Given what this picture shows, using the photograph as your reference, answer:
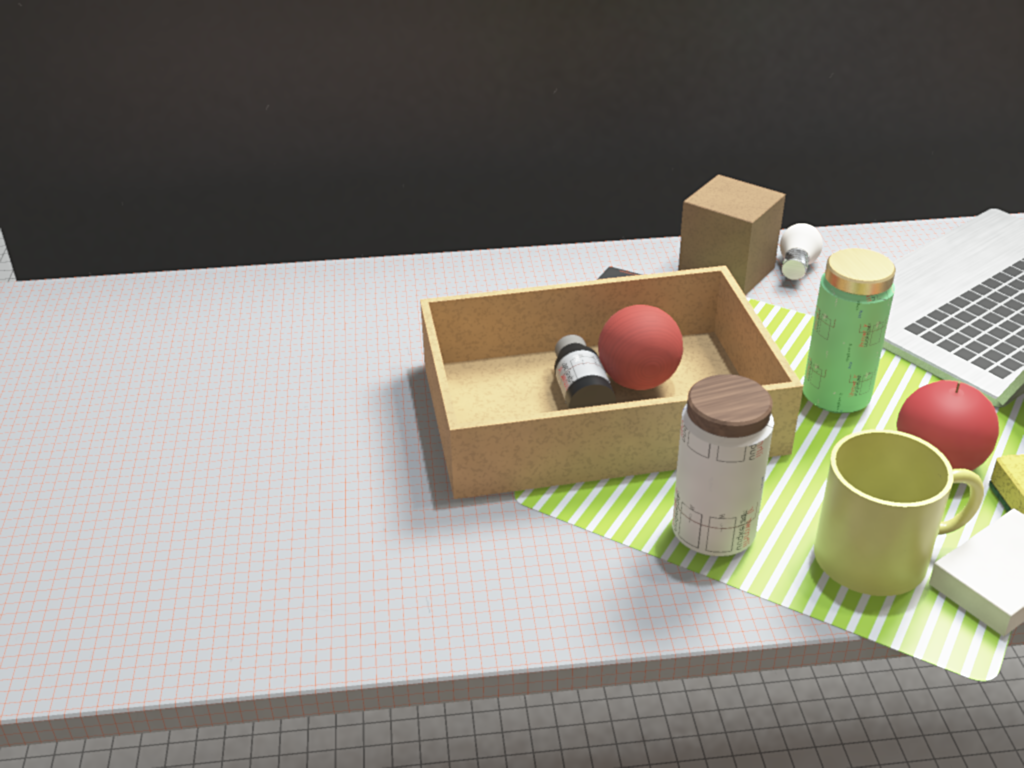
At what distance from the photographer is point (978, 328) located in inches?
46.08

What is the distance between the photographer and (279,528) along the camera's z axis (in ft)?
3.183

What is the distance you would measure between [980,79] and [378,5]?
756 mm

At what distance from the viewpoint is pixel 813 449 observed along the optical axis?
1042 mm

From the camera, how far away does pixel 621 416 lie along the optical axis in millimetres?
976

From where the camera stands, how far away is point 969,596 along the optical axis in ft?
2.887

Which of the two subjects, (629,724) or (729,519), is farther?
(629,724)

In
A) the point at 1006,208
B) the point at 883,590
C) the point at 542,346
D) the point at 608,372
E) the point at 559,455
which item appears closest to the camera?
the point at 883,590

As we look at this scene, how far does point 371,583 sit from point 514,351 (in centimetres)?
32.2

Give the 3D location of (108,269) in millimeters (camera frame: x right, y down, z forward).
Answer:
(-513, -146, 1500)

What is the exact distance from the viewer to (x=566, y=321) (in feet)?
3.761

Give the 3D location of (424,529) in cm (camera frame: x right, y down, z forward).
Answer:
(-7.2, 11.9, 96.7)

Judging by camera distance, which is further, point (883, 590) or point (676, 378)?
point (676, 378)

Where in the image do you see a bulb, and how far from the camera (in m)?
[799,249], 1.257 m

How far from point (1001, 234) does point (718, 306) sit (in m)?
0.388

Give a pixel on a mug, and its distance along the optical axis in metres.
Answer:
(885, 531), 0.863 metres

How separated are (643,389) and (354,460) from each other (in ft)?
0.894

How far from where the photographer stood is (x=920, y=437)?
97.8 centimetres

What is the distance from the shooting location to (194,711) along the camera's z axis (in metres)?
0.834
